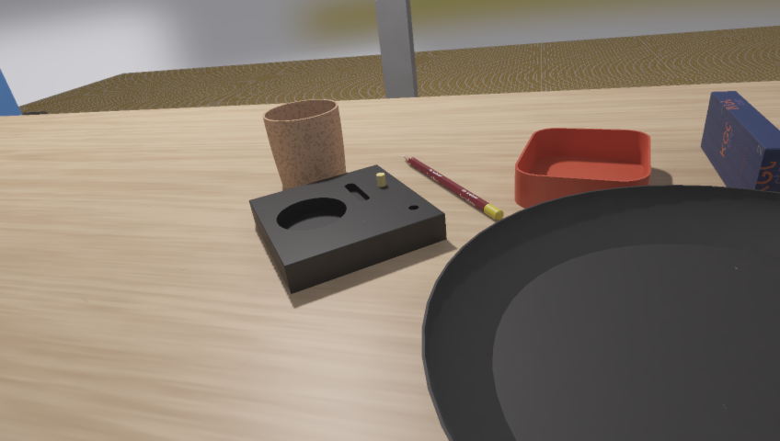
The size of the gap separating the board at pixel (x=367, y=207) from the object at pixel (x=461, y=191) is 38 mm.
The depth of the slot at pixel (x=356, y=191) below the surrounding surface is 6 mm.
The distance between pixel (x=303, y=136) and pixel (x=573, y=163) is 221 mm.
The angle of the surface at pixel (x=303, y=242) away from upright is 90°.
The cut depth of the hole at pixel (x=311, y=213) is 12 mm.
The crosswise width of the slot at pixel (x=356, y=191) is 9 mm.
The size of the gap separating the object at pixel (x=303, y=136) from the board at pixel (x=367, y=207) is 24 mm.
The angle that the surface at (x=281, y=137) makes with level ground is 89°.
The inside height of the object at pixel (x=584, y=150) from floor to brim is 25 mm.
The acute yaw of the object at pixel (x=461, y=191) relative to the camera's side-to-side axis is 65°.
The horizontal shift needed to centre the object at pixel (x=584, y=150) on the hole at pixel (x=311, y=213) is 203 mm.
